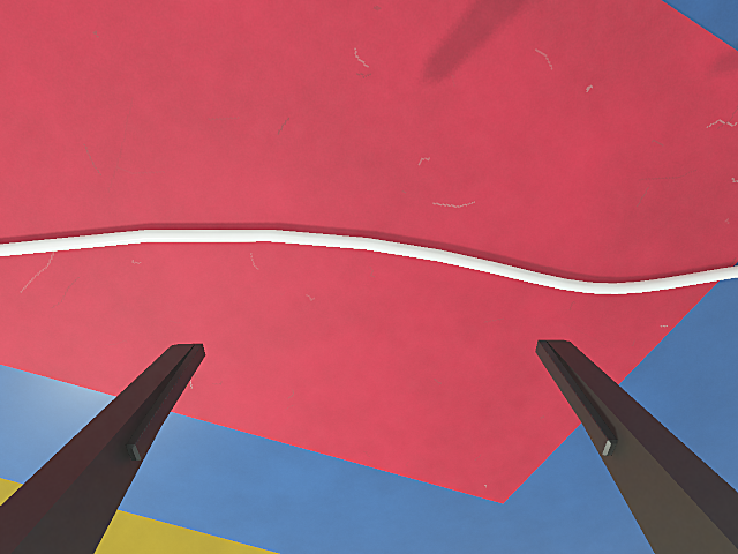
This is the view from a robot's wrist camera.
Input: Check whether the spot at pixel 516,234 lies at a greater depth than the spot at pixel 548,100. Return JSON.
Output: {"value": true}
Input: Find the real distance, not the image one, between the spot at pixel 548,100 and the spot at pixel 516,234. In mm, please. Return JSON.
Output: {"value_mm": 59}
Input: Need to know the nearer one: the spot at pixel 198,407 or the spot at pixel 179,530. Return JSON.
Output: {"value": "spot at pixel 198,407"}
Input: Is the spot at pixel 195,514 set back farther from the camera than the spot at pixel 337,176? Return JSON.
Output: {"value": true}
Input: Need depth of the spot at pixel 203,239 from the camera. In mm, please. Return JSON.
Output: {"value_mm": 174}
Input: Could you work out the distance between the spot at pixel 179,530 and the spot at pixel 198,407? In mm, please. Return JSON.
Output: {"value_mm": 338}
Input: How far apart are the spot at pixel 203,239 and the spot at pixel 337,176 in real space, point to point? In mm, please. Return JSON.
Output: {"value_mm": 69}
